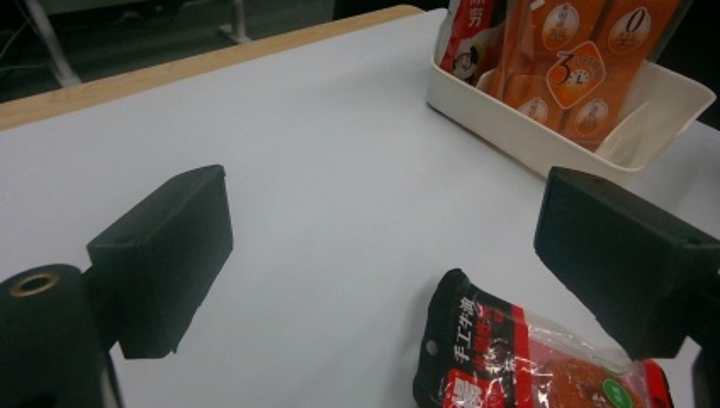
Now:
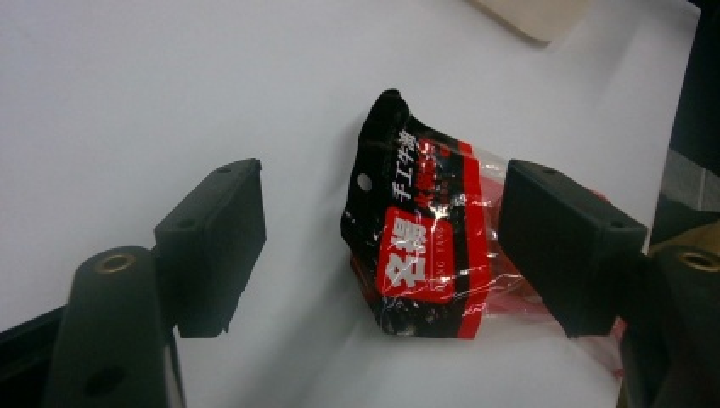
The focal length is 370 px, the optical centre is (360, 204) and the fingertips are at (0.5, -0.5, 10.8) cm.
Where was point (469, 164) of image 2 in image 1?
[519, 329]
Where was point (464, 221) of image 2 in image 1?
[514, 386]
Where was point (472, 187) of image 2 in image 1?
[522, 352]
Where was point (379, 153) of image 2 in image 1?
[444, 321]
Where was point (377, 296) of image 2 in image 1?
out of view
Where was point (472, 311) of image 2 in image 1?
out of view
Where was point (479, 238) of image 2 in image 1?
[527, 404]
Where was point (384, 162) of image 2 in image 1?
[448, 328]
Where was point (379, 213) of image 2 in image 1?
[443, 375]
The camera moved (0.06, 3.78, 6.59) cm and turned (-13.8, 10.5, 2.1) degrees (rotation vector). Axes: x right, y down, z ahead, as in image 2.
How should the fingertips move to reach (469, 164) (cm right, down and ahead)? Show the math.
Match in image 1: (519, 329)
Lens distortion: small
With the camera's turn undone = (519, 329) rotated by (13.8, -10.5, -2.1) degrees = (441, 227)
Disparity in y = 227 - 164 = 63 px
Pixels from centre = 227 - 204 = 23 px
Depth = (focal length * move down - pixels from centre * move ahead) / disparity = (370 * 3.78 - 23 * 6.59) / 63 = (1398.6 - 151.57) / 63 = 1247.03 / 63 = 19.8 cm
Right of the camera = (x - centre x) * depth / focal length = (469 - 360) * 19.8 / 370 = 5.8 cm
Down from the camera = (y - centre y) * depth / focal length = (164 - 204) * 19.8 / 370 = -2.1 cm
Offset = (right, down, depth) - fingertips = (5.8, -2.1, 19.8) - (0.5, -0.5, 10.8) = (5.3, -1.6, 9.0) cm
Between the fingers? no
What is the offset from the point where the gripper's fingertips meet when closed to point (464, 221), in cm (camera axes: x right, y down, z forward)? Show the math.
Match in image 1: (514, 386)
Lens distortion: small
With the camera's turn undone = (514, 386) rotated by (13.8, -10.5, -2.1) degrees = (435, 275)
Disparity in y = 275 - 221 = 54 px
Pixels from centre = 275 - 204 = 71 px
Depth = (focal length * move down - pixels from centre * move ahead) / disparity = (370 * 3.78 - 71 * 6.59) / 54 = (1398.6 - 467.89) / 54 = 930.71 / 54 = 17.2 cm
Right of the camera = (x - centre x) * depth / focal length = (464 - 360) * 17.2 / 370 = 4.8 cm
Down from the camera = (y - centre y) * depth / focal length = (221 - 204) * 17.2 / 370 = 0.8 cm
Offset = (right, down, depth) - fingertips = (4.8, 0.8, 17.2) - (0.5, -0.5, 10.8) = (4.3, 1.3, 6.4) cm
Between the fingers? no
